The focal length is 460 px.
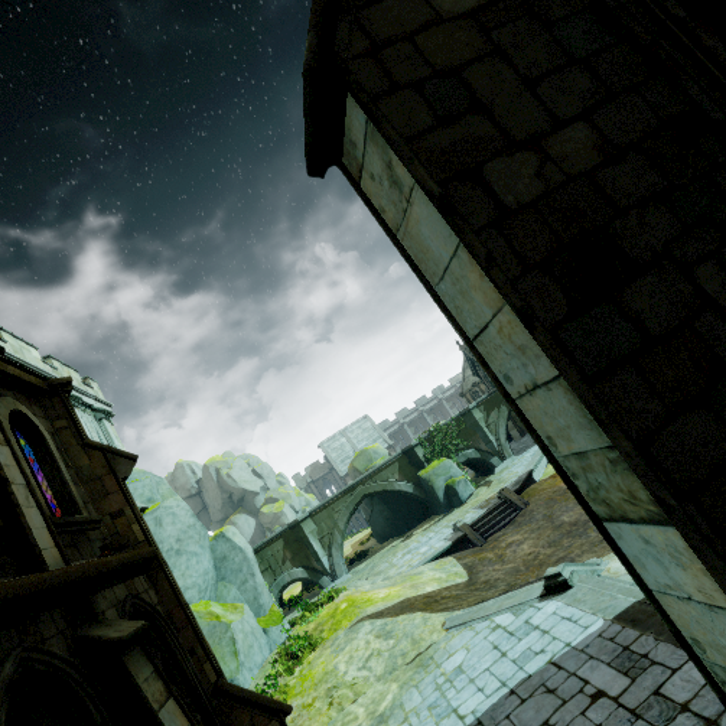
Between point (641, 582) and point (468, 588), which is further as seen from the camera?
point (468, 588)

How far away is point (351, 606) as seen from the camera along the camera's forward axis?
703 inches

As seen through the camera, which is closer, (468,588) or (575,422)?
(575,422)

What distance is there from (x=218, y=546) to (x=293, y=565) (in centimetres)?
1094

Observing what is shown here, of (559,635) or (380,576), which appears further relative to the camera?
(380,576)

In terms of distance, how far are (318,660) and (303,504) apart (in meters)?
49.0

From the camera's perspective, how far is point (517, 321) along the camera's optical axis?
319 cm

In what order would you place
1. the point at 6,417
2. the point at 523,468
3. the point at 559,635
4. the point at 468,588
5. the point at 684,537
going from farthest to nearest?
the point at 523,468 > the point at 468,588 > the point at 559,635 > the point at 6,417 > the point at 684,537

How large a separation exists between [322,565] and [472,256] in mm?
30343

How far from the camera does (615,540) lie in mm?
3526

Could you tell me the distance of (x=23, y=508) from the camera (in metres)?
5.49

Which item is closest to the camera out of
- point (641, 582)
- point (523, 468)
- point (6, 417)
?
point (641, 582)

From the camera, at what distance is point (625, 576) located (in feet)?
36.8

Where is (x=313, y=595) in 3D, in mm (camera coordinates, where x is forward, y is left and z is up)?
(30611, 3259, -15617)

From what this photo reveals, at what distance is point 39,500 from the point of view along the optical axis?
5.84 meters

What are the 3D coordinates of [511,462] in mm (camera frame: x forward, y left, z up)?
(32741, -10646, -7149)

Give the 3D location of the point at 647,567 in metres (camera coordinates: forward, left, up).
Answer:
(3.33, -2.09, -1.50)

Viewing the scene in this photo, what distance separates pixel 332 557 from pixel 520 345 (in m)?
30.1

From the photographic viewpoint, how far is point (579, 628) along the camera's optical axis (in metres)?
9.20

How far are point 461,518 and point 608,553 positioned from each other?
1256 centimetres

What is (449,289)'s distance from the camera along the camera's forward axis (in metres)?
3.80

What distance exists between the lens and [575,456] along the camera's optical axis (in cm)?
343

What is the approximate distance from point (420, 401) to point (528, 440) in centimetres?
3895
